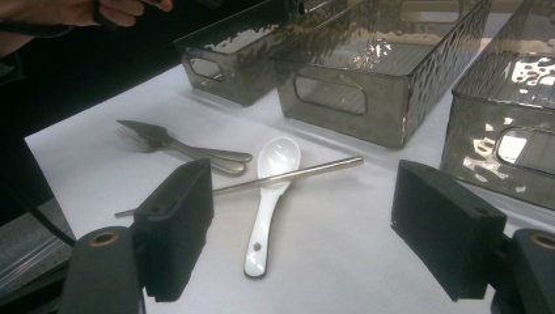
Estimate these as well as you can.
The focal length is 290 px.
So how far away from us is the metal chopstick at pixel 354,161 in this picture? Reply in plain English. It's 247 mm away.
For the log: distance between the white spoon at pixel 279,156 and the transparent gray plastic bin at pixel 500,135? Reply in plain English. Roughly 173 mm in a straight line.
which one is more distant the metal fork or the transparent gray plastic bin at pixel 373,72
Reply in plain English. The metal fork is the farther one.
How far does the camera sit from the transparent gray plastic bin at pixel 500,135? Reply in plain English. 183 mm, roughly.
